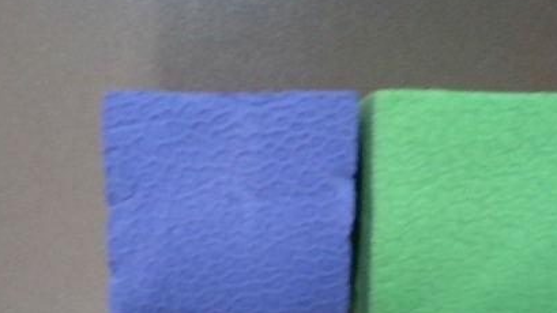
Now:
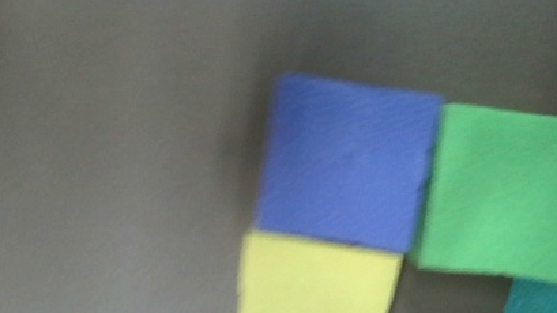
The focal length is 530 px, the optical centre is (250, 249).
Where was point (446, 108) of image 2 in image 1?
[369, 101]
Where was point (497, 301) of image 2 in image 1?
out of view
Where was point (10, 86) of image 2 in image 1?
out of view
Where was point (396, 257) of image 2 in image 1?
out of view
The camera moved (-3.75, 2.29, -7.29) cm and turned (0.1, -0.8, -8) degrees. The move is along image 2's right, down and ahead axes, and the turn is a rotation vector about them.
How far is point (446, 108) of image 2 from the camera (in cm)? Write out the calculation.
Same point in image 1: (369, 101)
Lens distortion: small
Corrected for the turn = (369, 101) rotated by (-0.1, 0.8, 8) degrees = (396, 120)
Parallax in x = 396 - 446 = -50 px
Pixels from centre = 396 - 250 = 146 px
Depth = (focal length · move right - pixels from centre · move ahead) / parallax = (530 · (-3.75) - 146 · (-7.29)) / (-50) = (-1987.5 - (-1064.34)) / (-50) = -923.16 / (-50) = 18.5 cm
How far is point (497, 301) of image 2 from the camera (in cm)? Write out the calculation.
Same point in image 1: out of view, so can't triangulate
Depth by eye ≈ 25.1 cm
